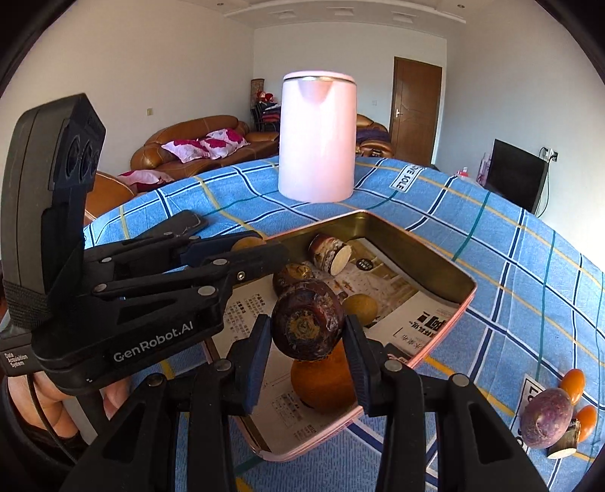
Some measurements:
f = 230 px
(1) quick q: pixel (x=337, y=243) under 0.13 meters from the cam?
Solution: No
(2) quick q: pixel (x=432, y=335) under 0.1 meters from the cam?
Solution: No
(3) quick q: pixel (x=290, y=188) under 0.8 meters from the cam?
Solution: Yes
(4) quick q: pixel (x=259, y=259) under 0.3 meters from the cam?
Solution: Yes
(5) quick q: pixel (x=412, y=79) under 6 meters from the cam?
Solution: Yes
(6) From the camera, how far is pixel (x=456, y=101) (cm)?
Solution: About 234.7 centimeters from the camera.
